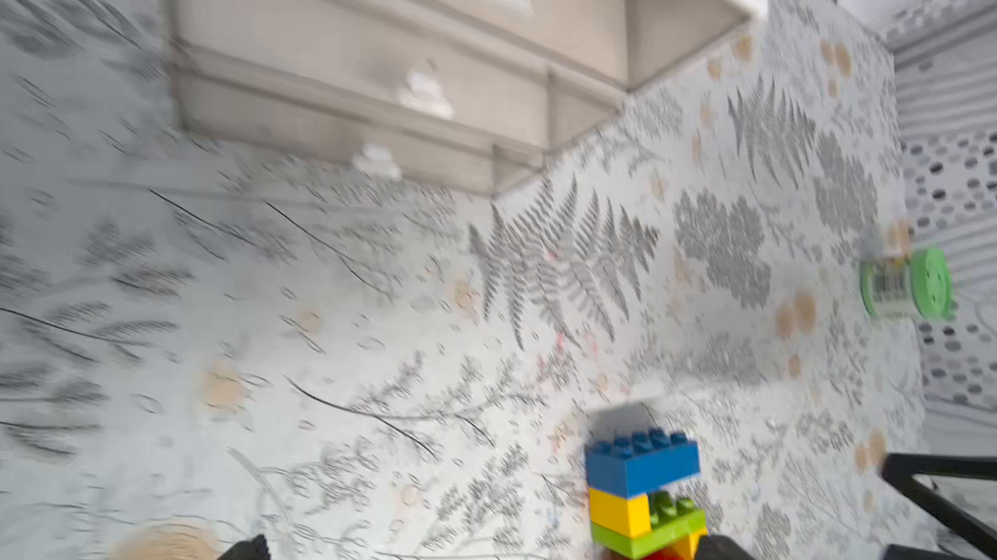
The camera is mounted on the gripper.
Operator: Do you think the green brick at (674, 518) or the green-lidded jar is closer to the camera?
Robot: The green brick
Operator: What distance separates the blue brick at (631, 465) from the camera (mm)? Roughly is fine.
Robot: Roughly 243mm
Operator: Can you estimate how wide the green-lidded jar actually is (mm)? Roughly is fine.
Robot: Roughly 57mm
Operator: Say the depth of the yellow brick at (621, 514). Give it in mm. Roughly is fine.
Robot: Roughly 245mm
